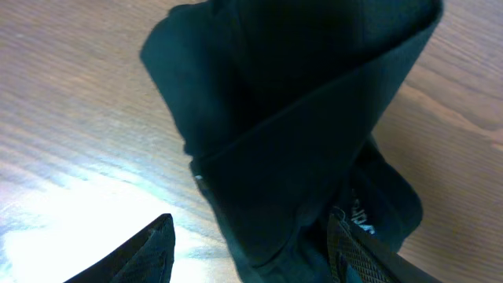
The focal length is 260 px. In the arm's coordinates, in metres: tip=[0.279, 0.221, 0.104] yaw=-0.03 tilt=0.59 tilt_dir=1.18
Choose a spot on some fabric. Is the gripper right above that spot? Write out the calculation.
Fabric: at (238, 59)
Where the gripper would land: (217, 199)
Error right in the image ≈ 0.006 m
Error up in the image ≈ 0.096 m
Image right, in the arm's axes = (cos(yaw), sin(yaw)) = (cos(-0.03), sin(-0.03)) = (1.000, -0.030)
Image up, in the arm's axes = (-sin(yaw), cos(yaw)) = (0.030, 1.000)
Move = error right · image right + error up · image up = 0.006 · (1.000, -0.030) + 0.096 · (0.030, 1.000) = (0.009, 0.096) m
Goal = tip + move = (0.279, 0.221) + (0.009, 0.096) = (0.288, 0.317) m
Distance to move = √(0.009² + 0.096²) = 0.096 m
Lined up (within 0.02 m)? 0.096 ≥ 0.02, so no
